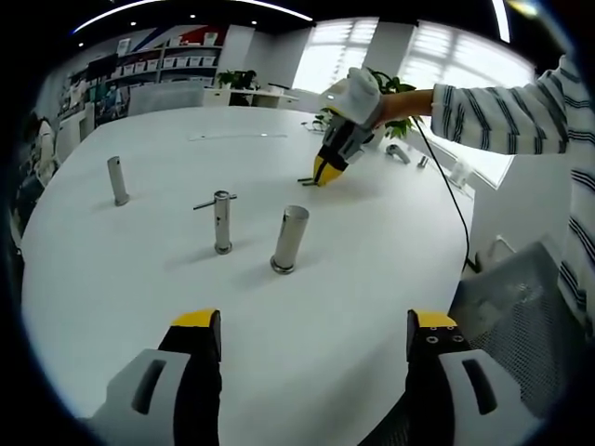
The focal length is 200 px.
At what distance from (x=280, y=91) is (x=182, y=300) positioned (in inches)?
147.99

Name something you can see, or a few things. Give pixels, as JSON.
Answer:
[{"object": "striped sleeve", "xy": [502, 103]}]

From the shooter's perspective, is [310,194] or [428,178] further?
[428,178]

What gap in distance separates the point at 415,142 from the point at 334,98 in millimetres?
2317

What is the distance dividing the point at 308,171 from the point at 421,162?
791 millimetres

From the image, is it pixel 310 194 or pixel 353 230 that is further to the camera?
pixel 310 194

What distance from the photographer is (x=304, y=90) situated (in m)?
3.10

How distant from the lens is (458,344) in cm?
6.2

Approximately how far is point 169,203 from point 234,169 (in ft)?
0.45

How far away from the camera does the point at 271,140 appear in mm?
487

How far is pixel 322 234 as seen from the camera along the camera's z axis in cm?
24.5

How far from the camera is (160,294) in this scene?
12.5cm

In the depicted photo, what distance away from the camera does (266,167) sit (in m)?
0.35

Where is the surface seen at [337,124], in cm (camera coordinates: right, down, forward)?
(4.6, -17.0, 29.1)

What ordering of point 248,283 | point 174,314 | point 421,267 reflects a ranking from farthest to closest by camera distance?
point 421,267, point 248,283, point 174,314

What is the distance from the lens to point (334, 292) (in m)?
0.18

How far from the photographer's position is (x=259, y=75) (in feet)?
12.61

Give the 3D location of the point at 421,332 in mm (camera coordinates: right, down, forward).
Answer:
(58, 55, 80)
